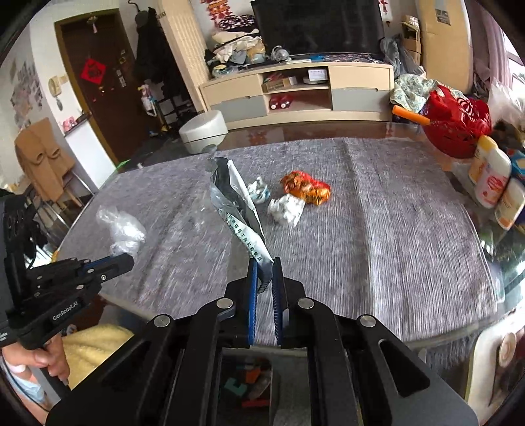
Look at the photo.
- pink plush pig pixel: not in view
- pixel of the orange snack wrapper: <307, 187>
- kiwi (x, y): no kiwi in view
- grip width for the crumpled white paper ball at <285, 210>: 0.05 metres
